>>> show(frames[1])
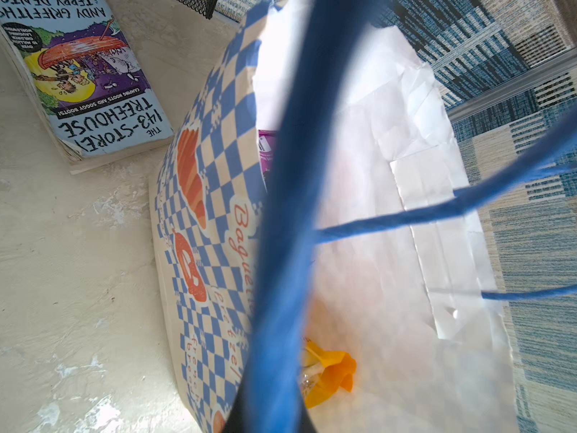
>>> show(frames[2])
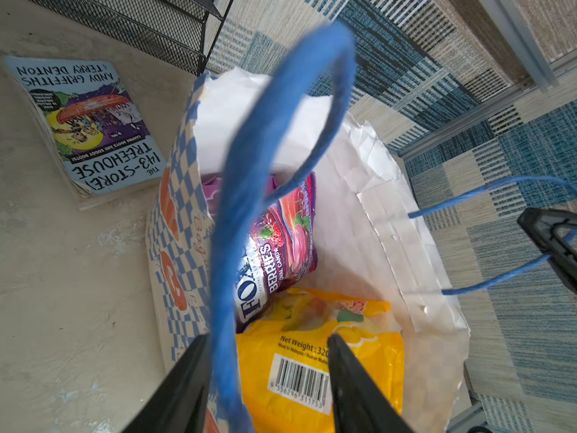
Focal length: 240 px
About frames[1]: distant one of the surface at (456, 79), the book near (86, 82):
The surface at (456, 79)
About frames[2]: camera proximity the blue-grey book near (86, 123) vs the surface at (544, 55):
The blue-grey book near (86, 123)
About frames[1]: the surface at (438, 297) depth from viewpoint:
251 millimetres
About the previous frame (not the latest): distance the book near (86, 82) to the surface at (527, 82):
983 millimetres
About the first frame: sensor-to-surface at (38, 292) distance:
230 millimetres
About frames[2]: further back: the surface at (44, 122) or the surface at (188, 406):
The surface at (44, 122)
